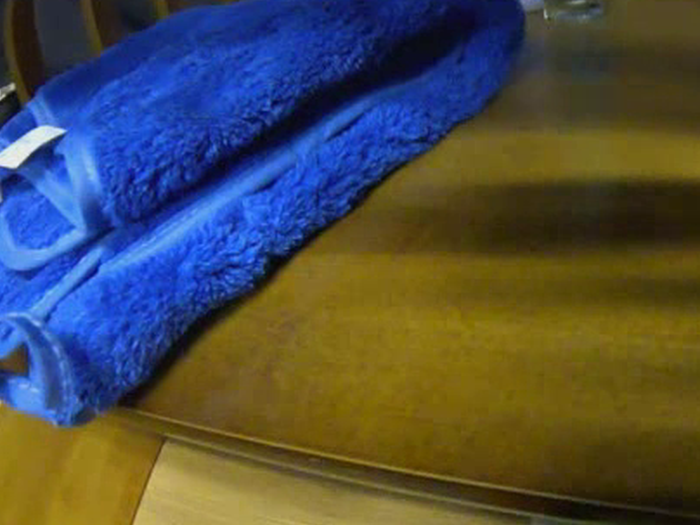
[request] Next, the distance between the surface at <198, 425> and the folded blue towel located at <229, 162>. (Unit: cm)
[reply] 7.0 cm
[request] Find the depth of the folded blue towel located at <229, 162>. (Unit: cm)
[reply] 14.1 cm
[request] Check which of the surface at <260, 392> and the surface at <291, 200> is farther from the camera.
[reply] the surface at <291, 200>
[request] Tell me how far it is between the surface at <262, 343> and the surface at <291, 200>. (Unit: cm)
[reply] 4.2 cm
[request] depth from camera for the surface at <198, 425>
(Unit: cm)
[reply] 11.4 cm
[request] Which one's nearer, the surface at <683, 45> or the surface at <555, 148>?
[reply] the surface at <555, 148>
[request] what is distance of the surface at <342, 382> to the camera
(Unit: cm)
[reply] 10.5 cm
